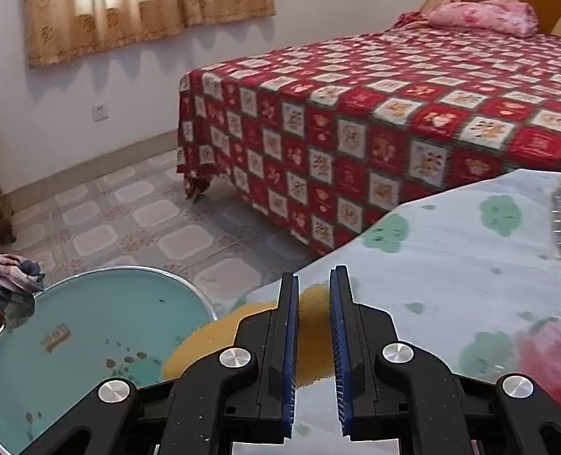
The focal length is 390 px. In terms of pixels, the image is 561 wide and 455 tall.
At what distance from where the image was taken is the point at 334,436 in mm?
195

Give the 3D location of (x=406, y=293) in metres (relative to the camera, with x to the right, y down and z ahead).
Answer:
(0.095, 0.052, 0.285)

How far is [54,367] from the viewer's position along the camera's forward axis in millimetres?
348

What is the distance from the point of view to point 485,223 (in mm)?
341

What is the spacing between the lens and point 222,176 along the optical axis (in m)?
1.47

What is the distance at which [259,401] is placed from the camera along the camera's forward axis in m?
0.07

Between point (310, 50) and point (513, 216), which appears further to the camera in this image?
point (310, 50)

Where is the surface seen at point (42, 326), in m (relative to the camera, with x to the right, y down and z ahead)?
(-0.243, 0.107, 0.339)

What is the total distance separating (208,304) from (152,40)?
2.11 m

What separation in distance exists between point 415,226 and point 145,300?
0.28 metres

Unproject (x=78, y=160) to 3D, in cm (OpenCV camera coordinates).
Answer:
(-115.8, -35.0, 200.7)

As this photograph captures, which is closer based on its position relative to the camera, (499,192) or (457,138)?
(499,192)

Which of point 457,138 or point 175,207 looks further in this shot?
point 175,207

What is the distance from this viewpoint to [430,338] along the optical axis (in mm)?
248

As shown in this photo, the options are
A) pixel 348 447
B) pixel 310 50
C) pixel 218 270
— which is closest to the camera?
pixel 348 447

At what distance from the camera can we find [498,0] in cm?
192.3

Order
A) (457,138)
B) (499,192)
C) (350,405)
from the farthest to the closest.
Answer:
(457,138) > (499,192) > (350,405)

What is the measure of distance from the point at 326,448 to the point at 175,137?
2337 millimetres

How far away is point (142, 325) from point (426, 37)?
1846 mm

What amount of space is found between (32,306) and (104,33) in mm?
1961

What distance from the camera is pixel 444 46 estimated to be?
4.684ft

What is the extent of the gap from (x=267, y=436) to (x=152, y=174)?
6.939ft

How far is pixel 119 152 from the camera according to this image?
214.7 cm
